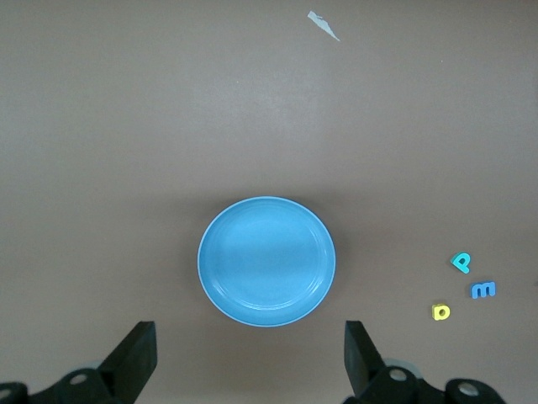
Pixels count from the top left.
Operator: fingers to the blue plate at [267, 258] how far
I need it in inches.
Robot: Roughly 12.7 in
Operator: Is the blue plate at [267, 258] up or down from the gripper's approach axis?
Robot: Down
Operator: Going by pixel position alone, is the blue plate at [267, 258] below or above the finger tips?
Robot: Above
